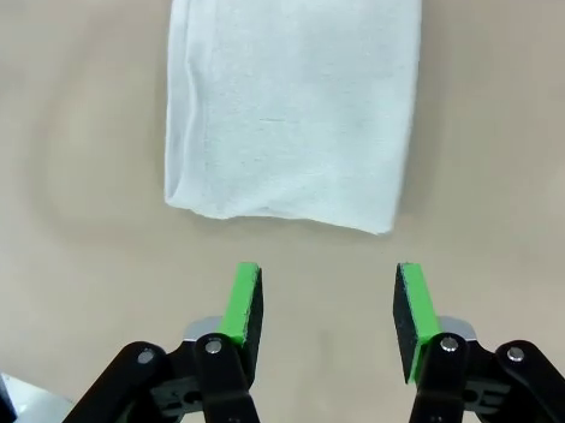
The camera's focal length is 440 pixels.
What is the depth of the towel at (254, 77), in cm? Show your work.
Real size ≈ 18.2 cm
Edge pixels: (167, 69), (414, 94)
Apparent size = sqrt((414 - 167)^2 + (94 - 69)^2) = 248 px
Distance = focal length * real size / apparent size = 440 * 18.2 / 248 = 32.3 cm
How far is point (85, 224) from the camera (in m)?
0.344
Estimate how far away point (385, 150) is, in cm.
31.2
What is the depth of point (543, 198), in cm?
31.5
